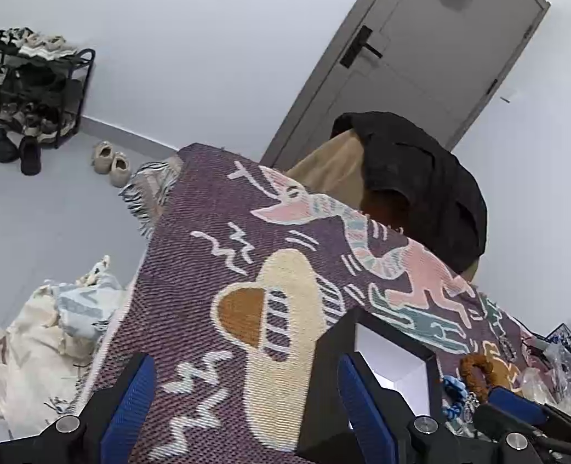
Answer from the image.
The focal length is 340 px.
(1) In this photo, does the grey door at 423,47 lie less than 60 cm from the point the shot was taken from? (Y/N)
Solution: N
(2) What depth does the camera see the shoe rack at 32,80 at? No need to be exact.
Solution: 117 cm
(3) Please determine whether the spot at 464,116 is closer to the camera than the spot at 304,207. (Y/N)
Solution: N
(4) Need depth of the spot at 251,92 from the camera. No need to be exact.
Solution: 155 cm
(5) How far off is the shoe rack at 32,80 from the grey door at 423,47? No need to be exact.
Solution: 191 cm
